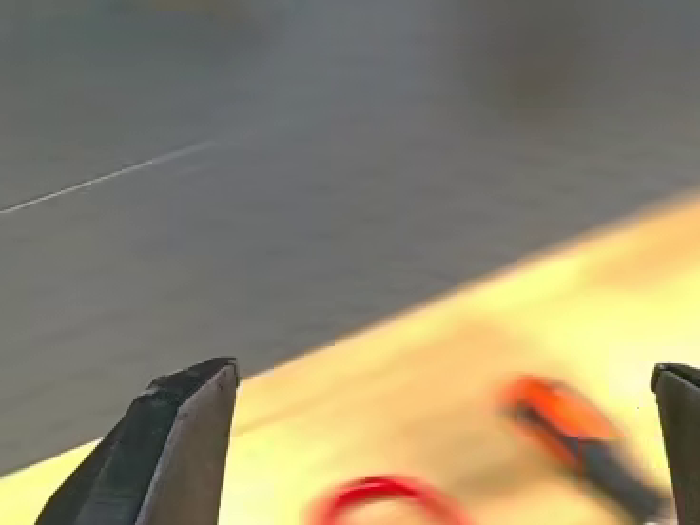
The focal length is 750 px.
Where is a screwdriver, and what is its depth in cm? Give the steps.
Pixel: (544, 408)
Edge pixels: (584, 486), (619, 446)
Apparent size = sqrt((619 - 584)**2 + (486 - 446)**2) = 53 px
True size ~ 2.1 cm
Distance from the camera = focal length * true size / apparent size = 750 * 2.1 / 53 = 29.7 cm
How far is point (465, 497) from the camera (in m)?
0.301
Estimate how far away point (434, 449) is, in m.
0.319
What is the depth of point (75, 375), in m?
0.308
